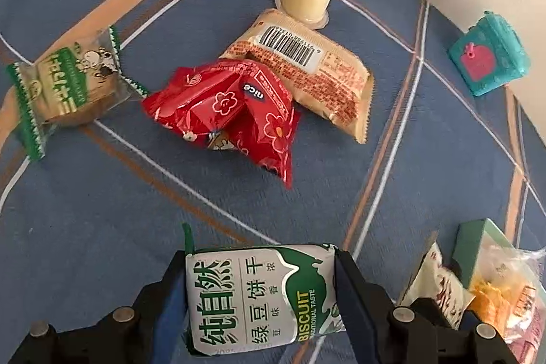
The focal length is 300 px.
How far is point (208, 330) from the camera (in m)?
0.096
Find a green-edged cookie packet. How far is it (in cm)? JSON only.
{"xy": [73, 82], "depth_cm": 12.9}
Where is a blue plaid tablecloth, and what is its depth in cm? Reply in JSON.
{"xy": [68, 237], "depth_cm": 12.9}
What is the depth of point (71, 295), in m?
0.122
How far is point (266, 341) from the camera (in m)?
0.099
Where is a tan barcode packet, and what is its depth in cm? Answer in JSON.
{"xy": [309, 67], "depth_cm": 16.4}
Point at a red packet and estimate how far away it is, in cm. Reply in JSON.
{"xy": [232, 111], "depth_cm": 13.4}
